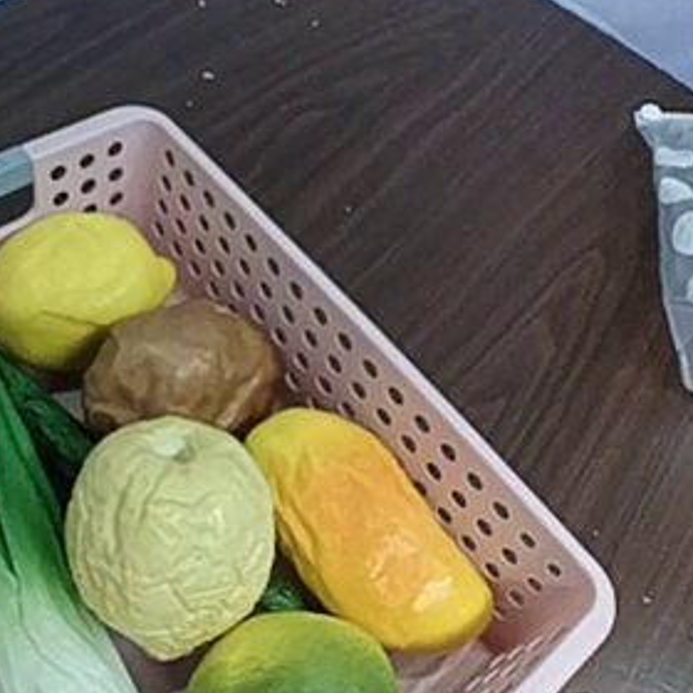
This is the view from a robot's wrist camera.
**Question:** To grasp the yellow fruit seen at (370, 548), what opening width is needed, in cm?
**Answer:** 5.2cm.

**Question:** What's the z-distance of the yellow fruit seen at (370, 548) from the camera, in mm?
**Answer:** 294mm.

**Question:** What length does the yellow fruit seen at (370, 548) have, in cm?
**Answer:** 11.0cm.

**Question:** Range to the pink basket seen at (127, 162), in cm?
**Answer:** 37.7cm.

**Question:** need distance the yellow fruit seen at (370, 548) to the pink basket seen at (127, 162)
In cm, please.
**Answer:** 20.4cm.

